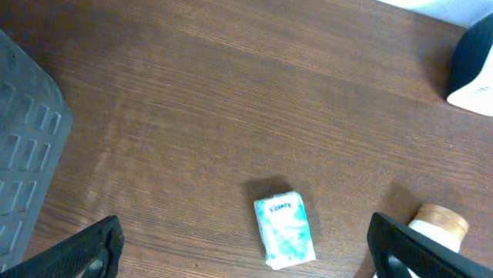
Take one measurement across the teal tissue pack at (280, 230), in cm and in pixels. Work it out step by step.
Real size ≈ 5.4 cm
Edge pixels: (261, 235), (308, 225)
Size in the image = √((308 - 261)² + (235 - 225)²) = 48 px
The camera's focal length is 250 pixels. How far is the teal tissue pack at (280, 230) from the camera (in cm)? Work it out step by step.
Depth = focal length · real size / size in the image = 250 · 5.4 / 48 = 28.1 cm
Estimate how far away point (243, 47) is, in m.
0.345
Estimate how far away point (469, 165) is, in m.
0.352
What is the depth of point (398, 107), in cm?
35.7
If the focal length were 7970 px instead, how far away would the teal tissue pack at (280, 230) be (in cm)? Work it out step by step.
Depth = focal length · real size / size in the image = 7970 · 5.4 / 48 = 896.6 cm
